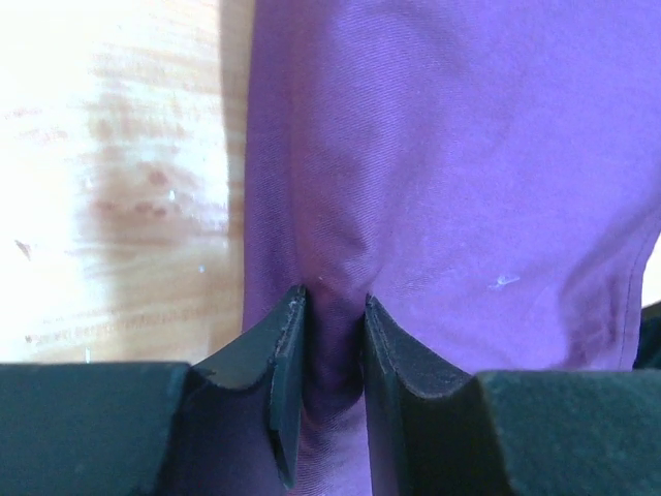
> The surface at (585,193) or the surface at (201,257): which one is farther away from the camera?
The surface at (585,193)
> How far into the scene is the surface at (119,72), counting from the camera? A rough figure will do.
About 12 centimeters
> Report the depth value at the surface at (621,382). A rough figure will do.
About 3 centimeters
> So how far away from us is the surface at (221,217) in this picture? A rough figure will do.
About 15 centimeters
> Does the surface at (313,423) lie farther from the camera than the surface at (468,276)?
No
